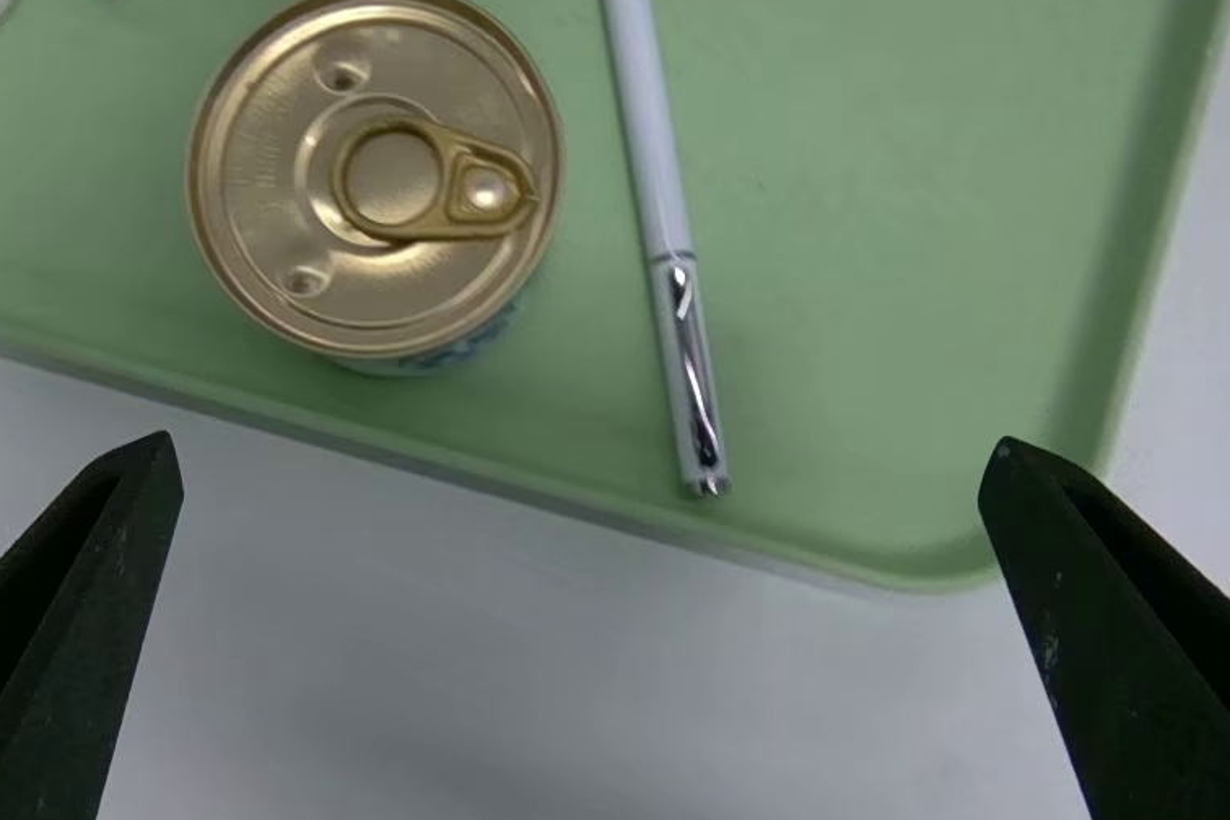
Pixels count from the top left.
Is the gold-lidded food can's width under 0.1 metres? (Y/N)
Y
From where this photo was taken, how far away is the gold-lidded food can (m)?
0.184 metres from the camera.
